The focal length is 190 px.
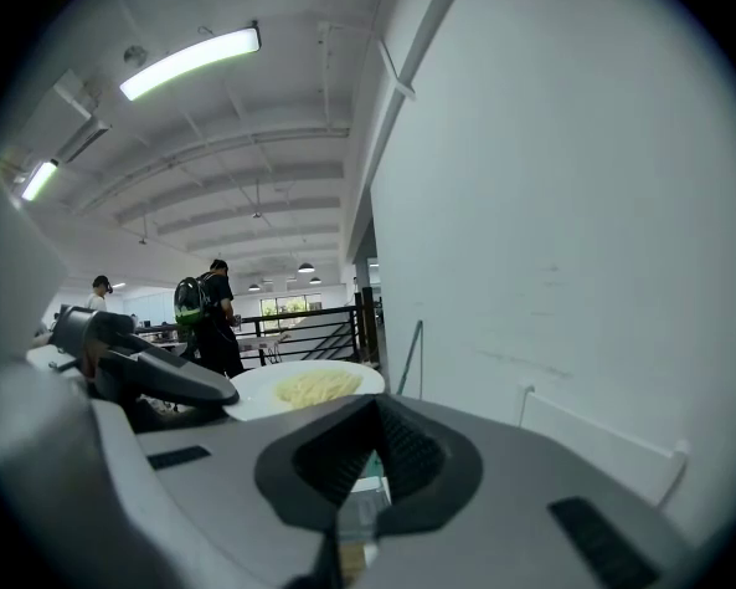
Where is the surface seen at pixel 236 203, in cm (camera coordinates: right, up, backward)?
(-282.7, 195.5, -338.6)

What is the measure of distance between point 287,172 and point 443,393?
3750mm

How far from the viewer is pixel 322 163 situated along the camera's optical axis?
2866mm

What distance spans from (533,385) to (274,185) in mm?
4058

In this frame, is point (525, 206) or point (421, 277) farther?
point (421, 277)

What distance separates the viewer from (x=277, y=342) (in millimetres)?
1915

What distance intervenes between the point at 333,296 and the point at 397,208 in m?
4.419

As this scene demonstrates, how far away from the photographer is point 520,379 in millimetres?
335

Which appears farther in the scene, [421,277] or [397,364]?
[397,364]

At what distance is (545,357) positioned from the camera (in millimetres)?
277

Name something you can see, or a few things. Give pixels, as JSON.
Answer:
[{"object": "plate", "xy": [257, 390]}]

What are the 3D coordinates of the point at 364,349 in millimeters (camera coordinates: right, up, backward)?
(-61, -836, -2761)

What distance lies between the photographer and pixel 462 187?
19.01 inches

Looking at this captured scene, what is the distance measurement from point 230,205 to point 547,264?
4.964 m

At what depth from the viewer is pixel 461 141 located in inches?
17.24

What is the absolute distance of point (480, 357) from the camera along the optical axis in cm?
47.7

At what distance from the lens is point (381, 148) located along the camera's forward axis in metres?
1.114

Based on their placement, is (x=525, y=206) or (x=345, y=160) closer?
(x=525, y=206)
